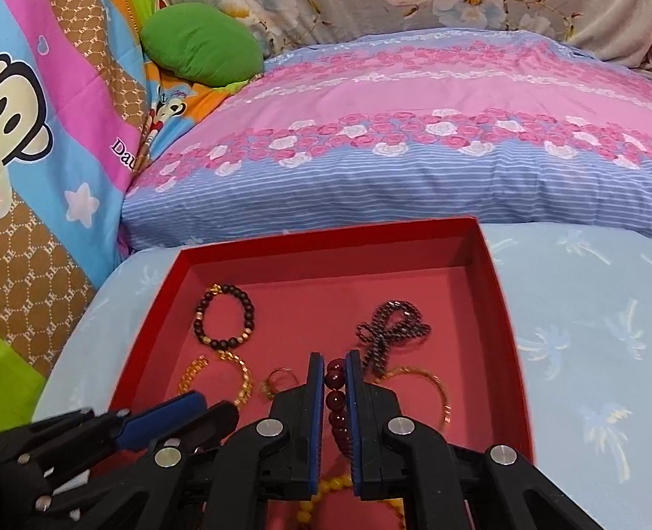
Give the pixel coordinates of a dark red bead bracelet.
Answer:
(335, 398)

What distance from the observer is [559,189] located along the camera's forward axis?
0.26 meters

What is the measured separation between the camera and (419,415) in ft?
0.57

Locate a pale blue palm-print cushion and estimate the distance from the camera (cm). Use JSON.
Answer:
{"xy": [599, 349], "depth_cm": 16.1}

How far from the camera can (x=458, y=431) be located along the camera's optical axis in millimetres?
159

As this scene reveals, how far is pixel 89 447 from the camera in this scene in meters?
0.11

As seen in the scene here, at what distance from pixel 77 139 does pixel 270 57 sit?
74.4 centimetres

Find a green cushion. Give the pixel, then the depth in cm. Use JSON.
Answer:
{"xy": [200, 41], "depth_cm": 62.9}

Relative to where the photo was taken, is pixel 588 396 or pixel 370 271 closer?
pixel 588 396

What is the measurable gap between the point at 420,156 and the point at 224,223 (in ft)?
0.77

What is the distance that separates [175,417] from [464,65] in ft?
2.42

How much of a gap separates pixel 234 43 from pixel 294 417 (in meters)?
0.90

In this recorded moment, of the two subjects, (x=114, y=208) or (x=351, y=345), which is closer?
(x=351, y=345)

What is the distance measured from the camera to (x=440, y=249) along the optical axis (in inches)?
9.22

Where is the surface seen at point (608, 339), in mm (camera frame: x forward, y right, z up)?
(163, 197, -49)

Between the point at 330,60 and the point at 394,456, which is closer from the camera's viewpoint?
the point at 394,456

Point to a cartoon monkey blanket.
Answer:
(3, 126)

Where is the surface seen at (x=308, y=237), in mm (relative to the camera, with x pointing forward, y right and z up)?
(243, -13, 21)

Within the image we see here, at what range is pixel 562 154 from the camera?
0.27 metres

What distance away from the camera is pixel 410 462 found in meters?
0.07

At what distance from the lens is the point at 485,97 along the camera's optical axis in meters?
0.41
